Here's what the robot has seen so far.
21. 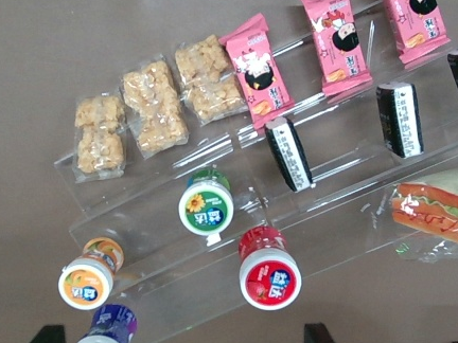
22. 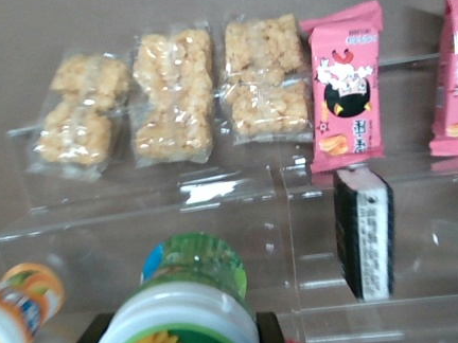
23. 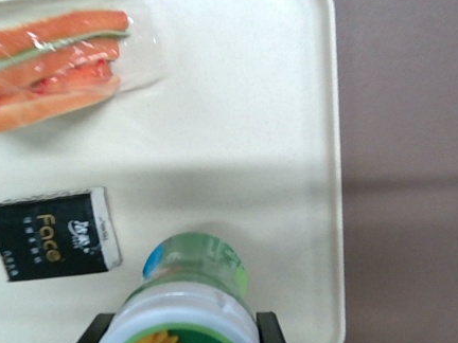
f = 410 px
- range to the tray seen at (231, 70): 10.1 in
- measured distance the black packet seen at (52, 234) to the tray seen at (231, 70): 6.1 in
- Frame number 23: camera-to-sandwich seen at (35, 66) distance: 8.6 in
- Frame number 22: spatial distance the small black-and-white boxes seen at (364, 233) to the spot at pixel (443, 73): 6.0 in
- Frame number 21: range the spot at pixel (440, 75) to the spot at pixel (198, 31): 12.7 in
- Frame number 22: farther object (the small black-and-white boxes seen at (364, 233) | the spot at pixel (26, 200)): the spot at pixel (26, 200)
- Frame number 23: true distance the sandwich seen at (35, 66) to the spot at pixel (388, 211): 9.1 in
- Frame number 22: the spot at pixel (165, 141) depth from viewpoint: 13.2 in
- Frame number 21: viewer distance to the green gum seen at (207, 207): 16.3 in
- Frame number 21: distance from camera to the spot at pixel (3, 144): 22.2 in
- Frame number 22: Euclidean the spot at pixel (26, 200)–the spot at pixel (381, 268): 13.2 in
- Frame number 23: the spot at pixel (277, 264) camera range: 10.9 in
